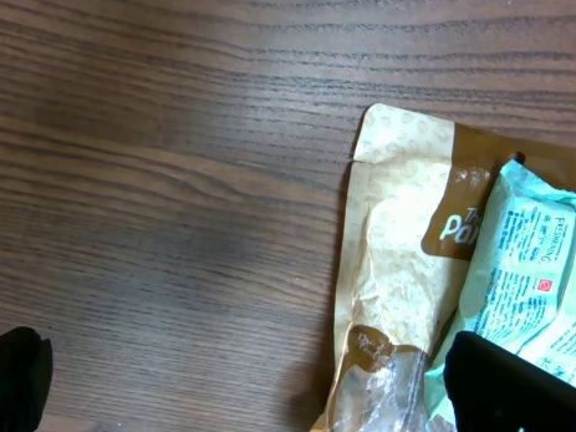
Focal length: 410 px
For a robot that picked up the tan snack bag at pixel <428, 163>, which way would it carry it to reach the teal pack at pixel <548, 295>, left or right in the frame?
right
in the photo, does the teal pack at pixel <548, 295> have to go down or up to get to the tan snack bag at pixel <428, 163>?
up
